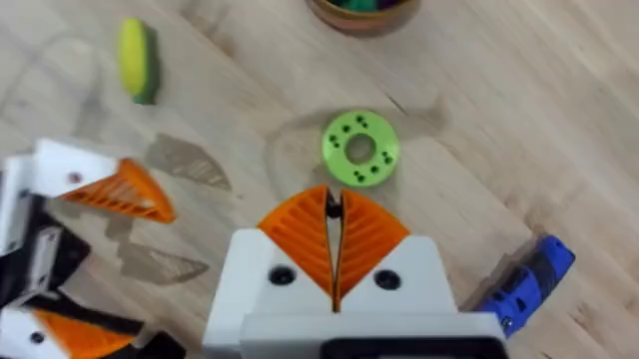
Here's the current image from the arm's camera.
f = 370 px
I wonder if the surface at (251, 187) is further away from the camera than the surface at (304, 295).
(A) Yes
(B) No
A
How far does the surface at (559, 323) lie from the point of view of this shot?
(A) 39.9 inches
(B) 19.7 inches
B
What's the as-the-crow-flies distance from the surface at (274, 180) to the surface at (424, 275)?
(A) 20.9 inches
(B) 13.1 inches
B
